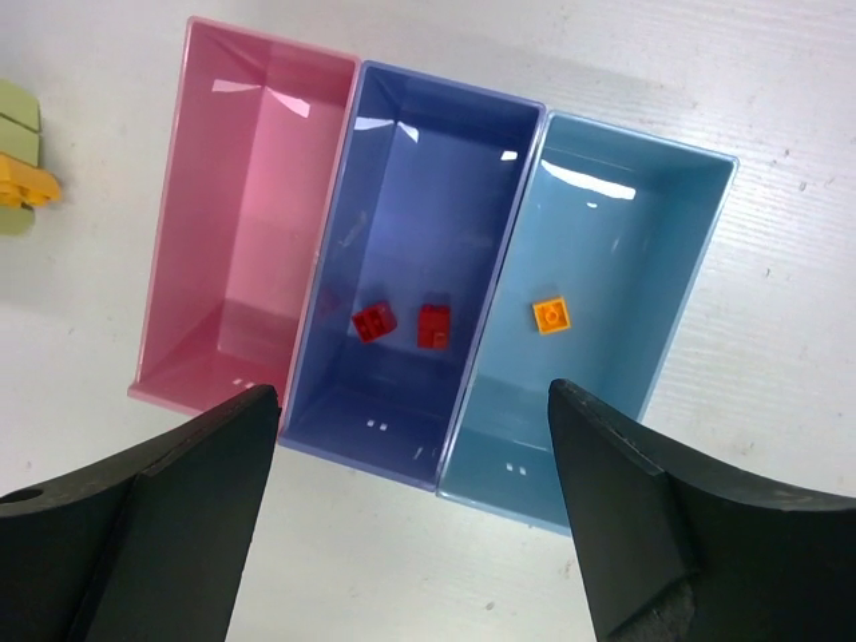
In this photo, the way the light blue bin at (629, 228) must go, left or right, to reach the blue-violet bin at (428, 174) is left.
The sideways direction that takes the gripper toward the pink rectangular bin at (234, 228) is left.
